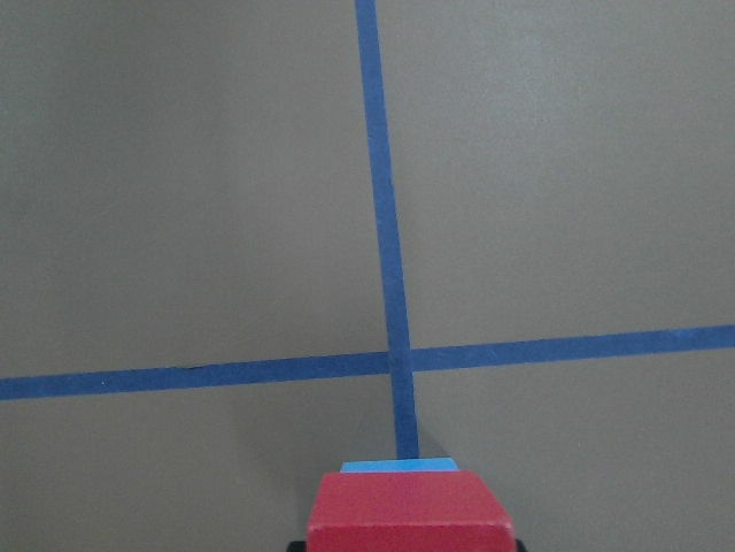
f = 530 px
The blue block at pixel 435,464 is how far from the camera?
~0.228 metres.
